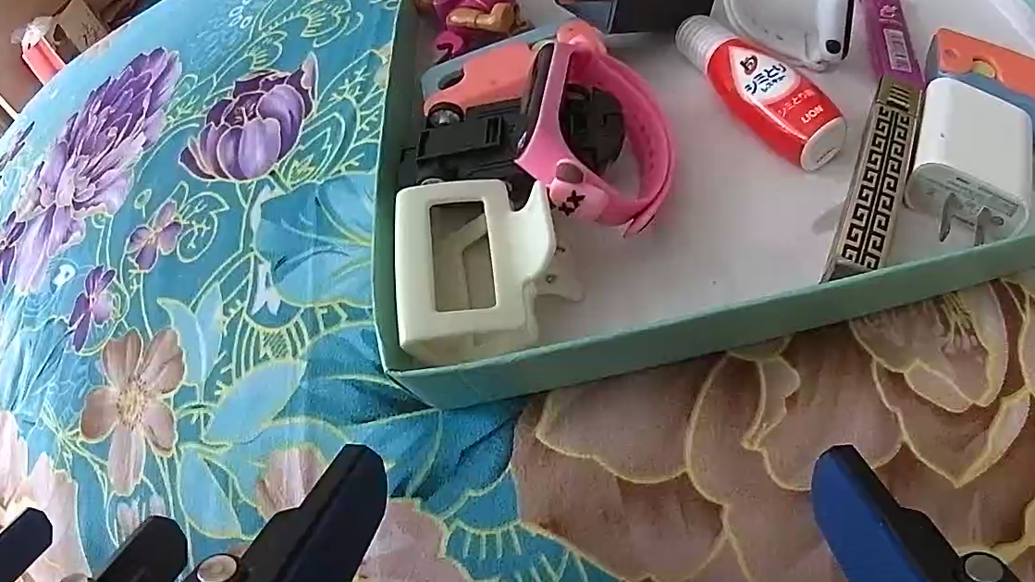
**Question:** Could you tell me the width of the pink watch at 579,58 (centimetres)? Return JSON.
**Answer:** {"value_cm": 5.6}

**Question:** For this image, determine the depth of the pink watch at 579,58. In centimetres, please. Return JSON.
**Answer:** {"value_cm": 17.2}

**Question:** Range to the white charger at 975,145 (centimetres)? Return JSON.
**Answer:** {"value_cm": 14.2}

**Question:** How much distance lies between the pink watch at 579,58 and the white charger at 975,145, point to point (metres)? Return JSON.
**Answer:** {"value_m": 0.130}

